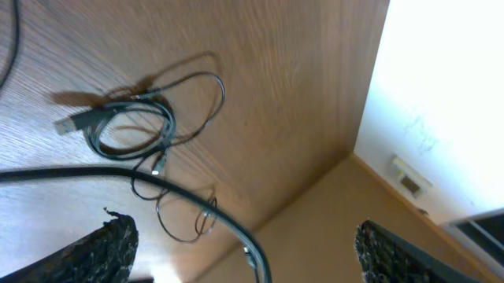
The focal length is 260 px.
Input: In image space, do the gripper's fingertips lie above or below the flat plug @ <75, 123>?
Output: below
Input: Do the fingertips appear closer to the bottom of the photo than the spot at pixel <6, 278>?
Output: no
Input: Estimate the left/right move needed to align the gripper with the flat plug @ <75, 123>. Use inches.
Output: left by 6.1 inches
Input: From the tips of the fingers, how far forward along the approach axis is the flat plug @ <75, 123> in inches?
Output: 5.3 inches
